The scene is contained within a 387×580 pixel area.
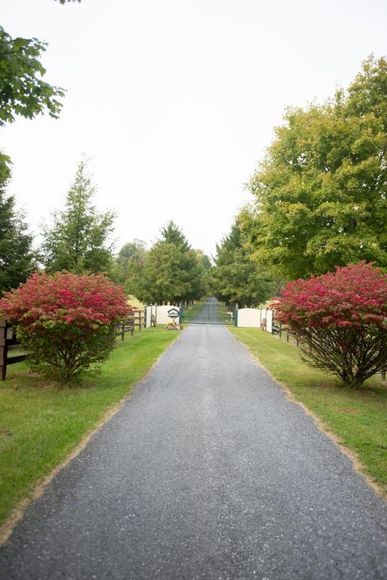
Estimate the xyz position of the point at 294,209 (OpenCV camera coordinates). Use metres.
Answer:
(4.30, -3.42, 15.42)

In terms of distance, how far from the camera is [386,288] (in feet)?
26.2

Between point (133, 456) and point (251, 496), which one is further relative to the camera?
point (133, 456)

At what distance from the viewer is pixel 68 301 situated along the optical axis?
25.4 ft

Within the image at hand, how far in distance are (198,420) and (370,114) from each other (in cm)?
1560

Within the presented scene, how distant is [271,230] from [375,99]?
7698mm

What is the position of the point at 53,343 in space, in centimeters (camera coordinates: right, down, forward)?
(-315, 121, 813)

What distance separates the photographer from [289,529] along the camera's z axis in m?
3.28

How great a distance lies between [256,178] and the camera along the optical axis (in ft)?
65.0

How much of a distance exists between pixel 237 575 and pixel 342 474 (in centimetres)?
222

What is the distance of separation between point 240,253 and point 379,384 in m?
29.9

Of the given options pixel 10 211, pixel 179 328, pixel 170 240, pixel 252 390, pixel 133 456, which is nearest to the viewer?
pixel 133 456

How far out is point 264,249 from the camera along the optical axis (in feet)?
59.1

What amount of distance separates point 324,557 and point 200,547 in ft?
3.32

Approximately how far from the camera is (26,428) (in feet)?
18.5

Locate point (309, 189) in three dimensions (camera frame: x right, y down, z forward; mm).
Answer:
(5040, -4369, 15719)

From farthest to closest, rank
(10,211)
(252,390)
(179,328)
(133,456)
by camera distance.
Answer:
(179,328), (10,211), (252,390), (133,456)

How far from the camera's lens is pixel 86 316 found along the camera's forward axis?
739 cm

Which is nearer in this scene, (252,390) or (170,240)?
(252,390)

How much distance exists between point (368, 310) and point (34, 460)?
686 centimetres

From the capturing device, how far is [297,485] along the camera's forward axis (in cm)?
409

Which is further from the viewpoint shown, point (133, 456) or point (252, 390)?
point (252, 390)

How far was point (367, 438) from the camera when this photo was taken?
5.54 m
